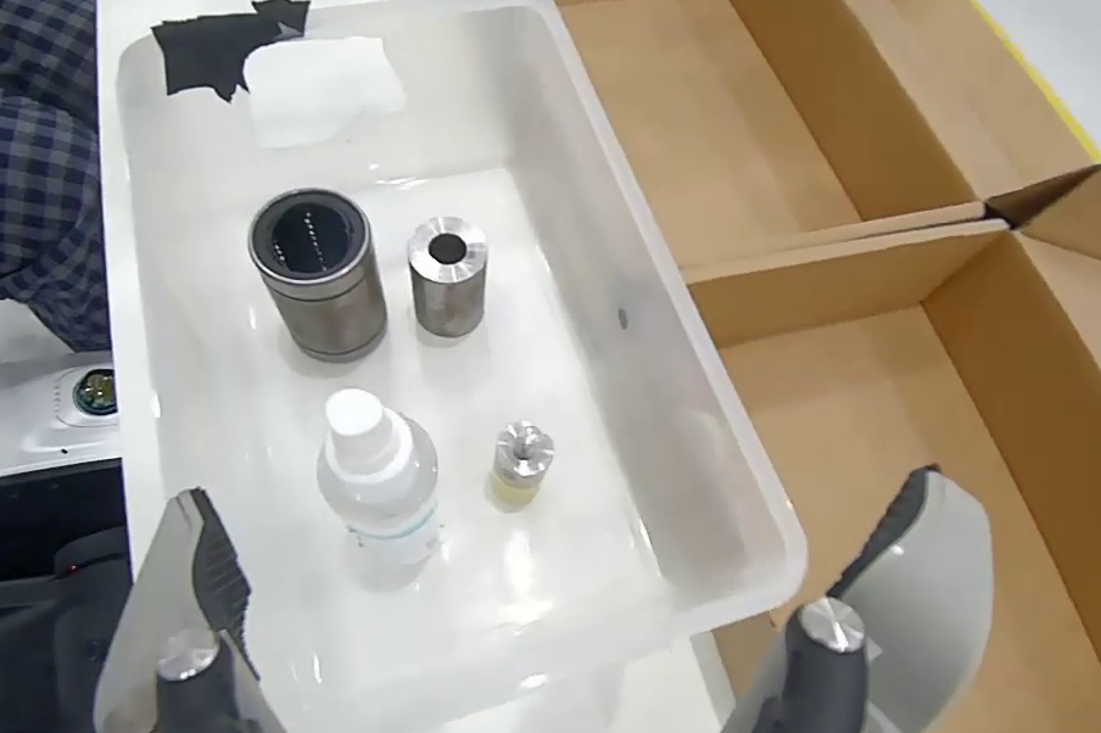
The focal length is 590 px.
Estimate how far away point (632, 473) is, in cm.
29.7
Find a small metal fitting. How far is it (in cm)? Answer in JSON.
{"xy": [520, 463], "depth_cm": 25.2}
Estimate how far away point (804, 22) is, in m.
0.37
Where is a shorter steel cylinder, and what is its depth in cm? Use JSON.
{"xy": [446, 279], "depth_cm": 27.4}
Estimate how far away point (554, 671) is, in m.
0.18
